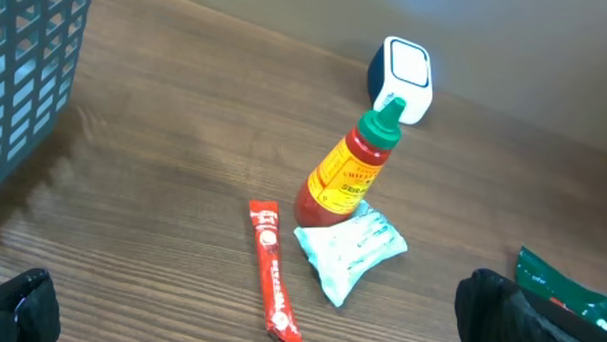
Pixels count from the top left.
**Question:** Which is it for the red sauce bottle to reach the white barcode scanner: farther from the camera, or closer to it?
**Answer:** farther

**Question:** in the picture, is the white barcode scanner down or up relative to the red sauce bottle?
**Answer:** up

**Question:** if the fingers only open to 100 millimeters, is the red sauce bottle too wide for them? Reply YES or NO.
**Answer:** NO

